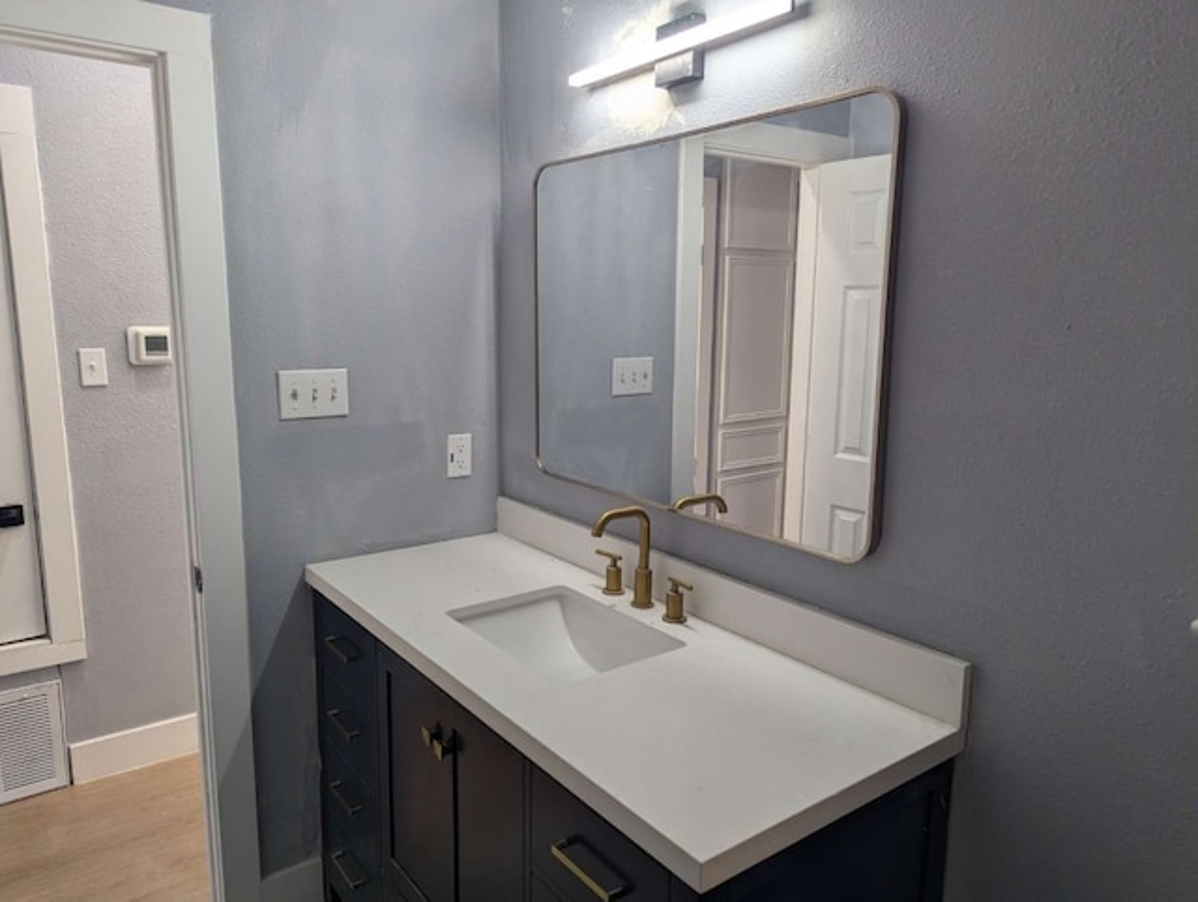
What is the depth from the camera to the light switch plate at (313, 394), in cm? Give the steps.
Edge pixels: (277, 394), (349, 394)
Real span parallel to the image plane ≈ 16.3 cm
Span in pixels = 349 - 277 = 72 px
Focal length ≈ 860 px
Distance = focal length * real span / span in pixels = 860 * 16.3 / 72 = 194.7 cm
